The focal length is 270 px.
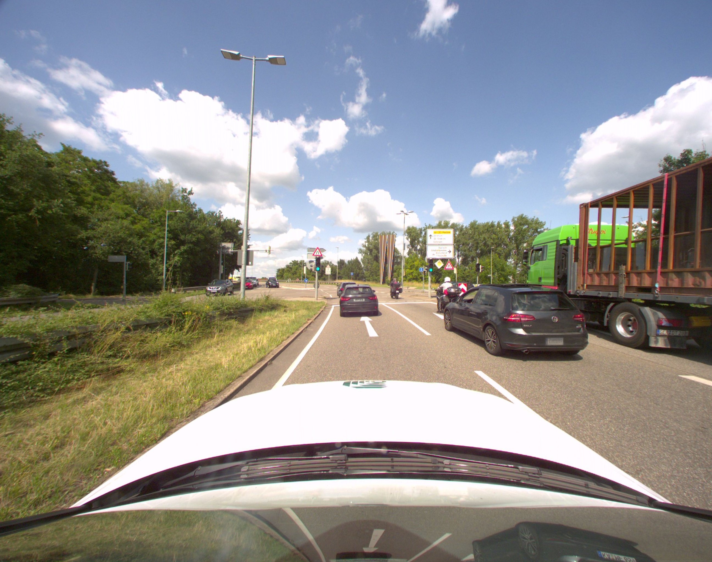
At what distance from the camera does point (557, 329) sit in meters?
4.85

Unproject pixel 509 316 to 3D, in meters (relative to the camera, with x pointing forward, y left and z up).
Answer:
(5.04, -2.82, -0.70)

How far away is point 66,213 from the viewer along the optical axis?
15.5 m

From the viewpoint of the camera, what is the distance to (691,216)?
284 inches

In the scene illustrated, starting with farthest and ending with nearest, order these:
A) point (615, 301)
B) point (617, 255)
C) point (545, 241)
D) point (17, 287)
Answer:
point (17, 287) > point (545, 241) > point (615, 301) > point (617, 255)

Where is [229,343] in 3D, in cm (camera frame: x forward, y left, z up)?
(595, 294, -141)

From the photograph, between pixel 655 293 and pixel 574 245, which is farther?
pixel 574 245

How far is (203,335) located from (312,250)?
624 inches

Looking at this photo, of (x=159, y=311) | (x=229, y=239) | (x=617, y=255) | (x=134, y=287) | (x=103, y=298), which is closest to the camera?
(x=159, y=311)

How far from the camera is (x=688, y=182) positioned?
618 cm

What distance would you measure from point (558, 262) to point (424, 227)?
14135 mm

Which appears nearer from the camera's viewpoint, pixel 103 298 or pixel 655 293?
pixel 655 293

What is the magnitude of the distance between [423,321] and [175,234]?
31.3 m

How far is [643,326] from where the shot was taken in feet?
19.9

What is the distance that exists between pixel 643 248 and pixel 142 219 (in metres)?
42.1

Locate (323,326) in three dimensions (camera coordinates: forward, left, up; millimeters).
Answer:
(9115, 1286, -1607)

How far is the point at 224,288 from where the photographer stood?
2587 centimetres

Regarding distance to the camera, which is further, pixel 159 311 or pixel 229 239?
pixel 229 239

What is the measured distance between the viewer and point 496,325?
5.28m

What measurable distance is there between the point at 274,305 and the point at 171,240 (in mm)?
25868

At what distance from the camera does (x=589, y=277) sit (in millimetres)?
7599

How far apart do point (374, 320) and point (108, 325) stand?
25.2ft

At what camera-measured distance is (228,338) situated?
20.8 ft
